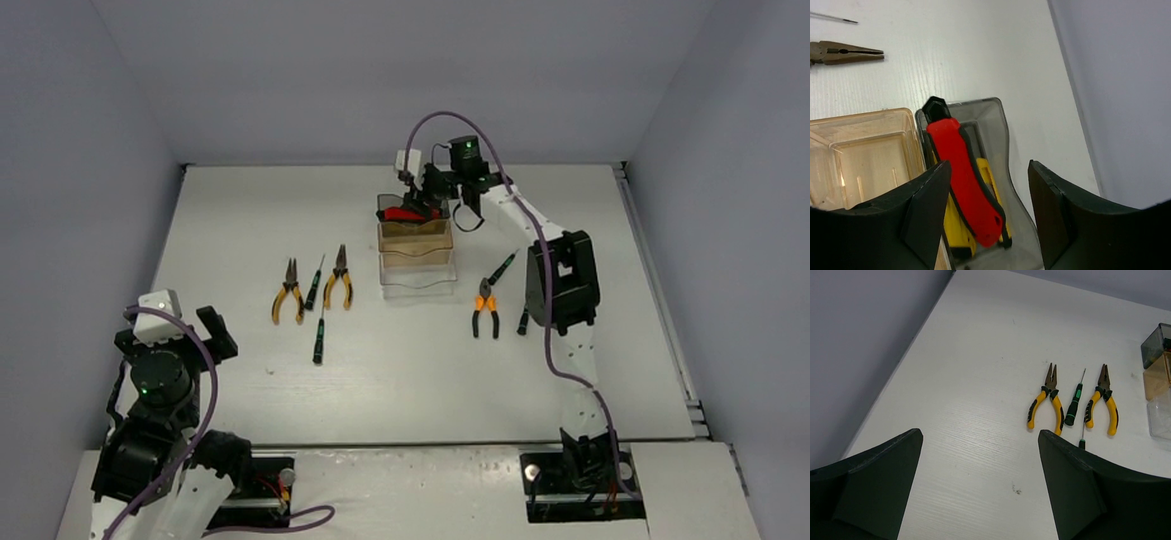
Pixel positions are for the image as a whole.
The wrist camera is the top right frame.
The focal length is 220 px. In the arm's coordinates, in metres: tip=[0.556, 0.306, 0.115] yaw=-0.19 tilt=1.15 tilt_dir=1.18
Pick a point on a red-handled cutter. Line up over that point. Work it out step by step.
Red-handled cutter: pixel (965, 180)
Spot straight below the gripper: (966, 171)
Gap right in the image ≈ 0.001 m
Gap up in the image ≈ -0.008 m
Image right, in the arm's axes = (cos(yaw), sin(yaw)) = (cos(-0.19), sin(-0.19)) = (0.982, -0.189)
Image up, in the arm's axes = (-sin(yaw), cos(yaw)) = (0.189, 0.982)
Move = gap right · image right + gap up · image up = 0.001 · (0.982, -0.189) + (-0.008) · (0.189, 0.982) = (-0.001, -0.008) m
New position = tip + move = (0.556, 0.306) + (-0.001, -0.008) = (0.555, 0.298) m
Distance to move = √((-0.001)² + (-0.008)²) = 0.008 m
Lined up already (within 0.02 m)? 0.008 < 0.02, so yes
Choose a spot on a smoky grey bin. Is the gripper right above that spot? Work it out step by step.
Smoky grey bin: pixel (1004, 129)
Spot straight below the gripper: (966, 171)
Gap right in the image ≈ 0.036 m
Gap up in the image ≈ 0.041 m
Image right, in the arm's axes = (cos(yaw), sin(yaw)) = (cos(-0.19), sin(-0.19)) = (0.982, -0.189)
Image up, in the arm's axes = (-sin(yaw), cos(yaw)) = (0.189, 0.982)
Move = gap right · image right + gap up · image up = 0.036 · (0.982, -0.189) + 0.041 · (0.189, 0.982) = (0.043, 0.033) m
New position = tip + move = (0.556, 0.306) + (0.043, 0.033) = (0.599, 0.339) m
Distance to move = √(0.043² + 0.033²) = 0.054 m
Lined up (within 0.02 m)? 0.054 ≥ 0.02, so no
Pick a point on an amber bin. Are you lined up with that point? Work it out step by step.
Amber bin: pixel (866, 119)
Spot straight below the gripper: (966, 171)
Gap right in the image ≈ -0.081 m
Gap up in the image ≈ 0.036 m
Image right, in the arm's axes = (cos(yaw), sin(yaw)) = (cos(-0.19), sin(-0.19)) = (0.982, -0.189)
Image up, in the arm's axes = (-sin(yaw), cos(yaw)) = (0.189, 0.982)
Move = gap right · image right + gap up · image up = -0.081 · (0.982, -0.189) + 0.036 · (0.189, 0.982) = (-0.073, 0.051) m
New position = tip + move = (0.556, 0.306) + (-0.073, 0.051) = (0.483, 0.357) m
Distance to move = √((-0.073)² + 0.051²) = 0.089 m
Lined up (within 0.02 m)? 0.089 ≥ 0.02, so no
